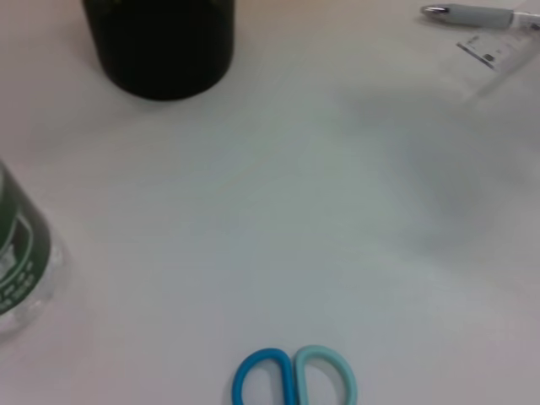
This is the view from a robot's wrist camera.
**Question:** what depth is pixel (280, 44) at
a: 0.316 m b: 0.659 m c: 2.859 m d: 1.373 m
**Answer:** a

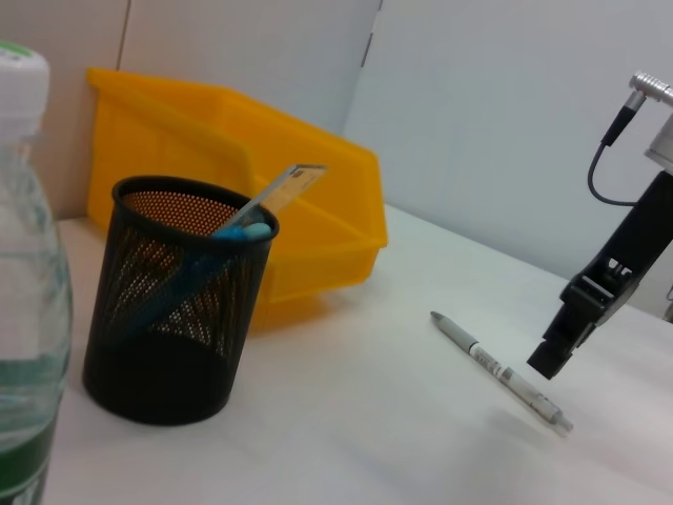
**Question:** what depth is pixel (285, 477) at
a: 0.193 m b: 0.312 m
**Answer:** b

